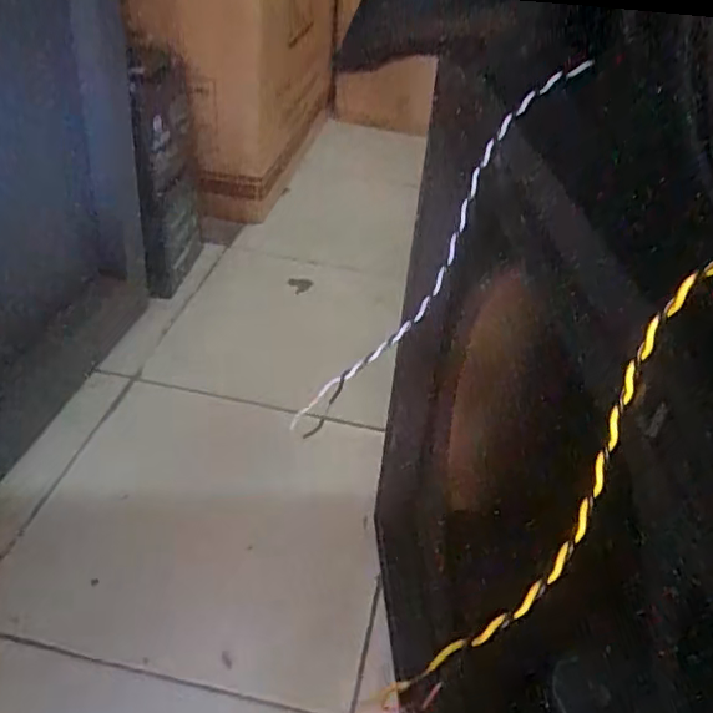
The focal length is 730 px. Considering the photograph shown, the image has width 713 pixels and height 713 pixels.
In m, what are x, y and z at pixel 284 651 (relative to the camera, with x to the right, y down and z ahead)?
(-0.068, 0.278, 0.689)

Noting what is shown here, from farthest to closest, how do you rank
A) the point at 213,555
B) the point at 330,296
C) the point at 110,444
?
the point at 330,296 → the point at 110,444 → the point at 213,555

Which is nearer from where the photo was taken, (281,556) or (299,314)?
(281,556)

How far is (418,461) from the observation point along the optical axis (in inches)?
29.63

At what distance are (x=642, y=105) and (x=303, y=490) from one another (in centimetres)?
54.2

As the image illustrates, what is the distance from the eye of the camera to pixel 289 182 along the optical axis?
1.241 m

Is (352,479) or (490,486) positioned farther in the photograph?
(352,479)

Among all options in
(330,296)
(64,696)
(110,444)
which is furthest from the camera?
(330,296)

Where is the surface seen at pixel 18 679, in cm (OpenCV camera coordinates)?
(-30.4, 29.1, 65.6)

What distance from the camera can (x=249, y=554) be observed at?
77.6 centimetres

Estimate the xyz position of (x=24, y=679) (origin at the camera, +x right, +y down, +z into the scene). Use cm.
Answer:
(-29.9, 29.1, 65.7)

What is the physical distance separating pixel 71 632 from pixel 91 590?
4.4 cm

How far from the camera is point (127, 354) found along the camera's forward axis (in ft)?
3.180

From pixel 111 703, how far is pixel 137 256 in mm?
640

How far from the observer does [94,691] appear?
25.86 inches

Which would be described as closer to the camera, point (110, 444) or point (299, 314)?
point (110, 444)

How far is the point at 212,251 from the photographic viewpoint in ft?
3.691

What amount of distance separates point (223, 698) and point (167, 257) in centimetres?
61.2

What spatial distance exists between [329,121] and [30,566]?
911 millimetres

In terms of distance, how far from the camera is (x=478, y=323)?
618 mm

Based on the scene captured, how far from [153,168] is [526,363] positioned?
1.623 ft

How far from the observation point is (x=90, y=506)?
79.1 centimetres

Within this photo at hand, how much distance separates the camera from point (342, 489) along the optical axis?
2.725 feet
